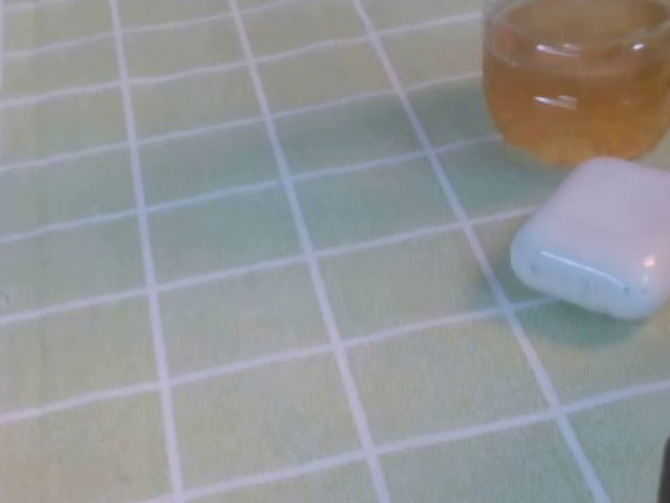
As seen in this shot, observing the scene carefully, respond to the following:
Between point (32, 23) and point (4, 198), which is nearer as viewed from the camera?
point (4, 198)

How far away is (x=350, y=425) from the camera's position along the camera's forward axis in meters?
0.288

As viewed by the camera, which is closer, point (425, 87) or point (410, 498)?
point (410, 498)

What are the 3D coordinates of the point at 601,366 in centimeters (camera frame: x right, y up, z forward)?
(6.9, -3.0, 29.3)

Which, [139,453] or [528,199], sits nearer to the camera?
[139,453]

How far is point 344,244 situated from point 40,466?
0.363 ft

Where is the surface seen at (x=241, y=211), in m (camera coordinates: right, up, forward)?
(-0.030, 0.013, 0.360)

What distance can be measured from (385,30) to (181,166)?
10.5 centimetres

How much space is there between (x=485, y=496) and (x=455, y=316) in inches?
2.43

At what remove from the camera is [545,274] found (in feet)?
1.000

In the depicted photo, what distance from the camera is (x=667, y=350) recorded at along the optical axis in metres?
0.296

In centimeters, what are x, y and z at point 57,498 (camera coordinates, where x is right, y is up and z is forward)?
(-6.9, -6.1, 28.0)

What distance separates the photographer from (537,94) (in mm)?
343

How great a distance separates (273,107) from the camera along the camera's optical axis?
0.404 metres

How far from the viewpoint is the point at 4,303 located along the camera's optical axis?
1.112ft

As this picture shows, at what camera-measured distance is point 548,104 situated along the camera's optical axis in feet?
1.126

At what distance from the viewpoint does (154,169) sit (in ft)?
1.256

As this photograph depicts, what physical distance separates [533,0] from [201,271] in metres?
0.124

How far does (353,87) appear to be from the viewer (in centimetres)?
40.9

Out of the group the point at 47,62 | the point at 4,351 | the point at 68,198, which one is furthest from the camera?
the point at 47,62

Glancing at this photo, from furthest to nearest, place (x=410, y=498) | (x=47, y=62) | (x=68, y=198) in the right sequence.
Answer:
(x=47, y=62) → (x=68, y=198) → (x=410, y=498)

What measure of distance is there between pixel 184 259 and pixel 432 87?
116mm

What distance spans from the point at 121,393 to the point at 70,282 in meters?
0.053
